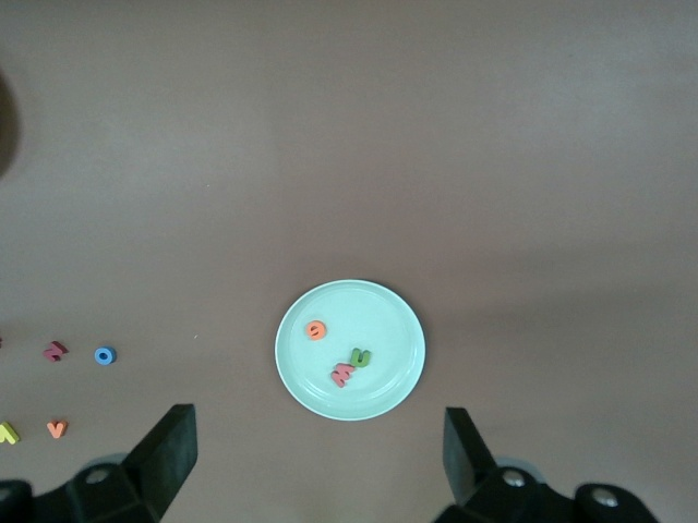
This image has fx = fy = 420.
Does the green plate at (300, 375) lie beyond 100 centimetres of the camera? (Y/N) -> N.
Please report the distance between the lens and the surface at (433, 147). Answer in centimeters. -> The camera is separated from the surface at (433, 147) by 53.4 centimetres.
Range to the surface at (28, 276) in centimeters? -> The surface at (28, 276) has a depth from the camera of 57.0 centimetres.
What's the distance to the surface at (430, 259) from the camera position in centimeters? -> The distance between the lens and the surface at (430, 259) is 56.0 centimetres.
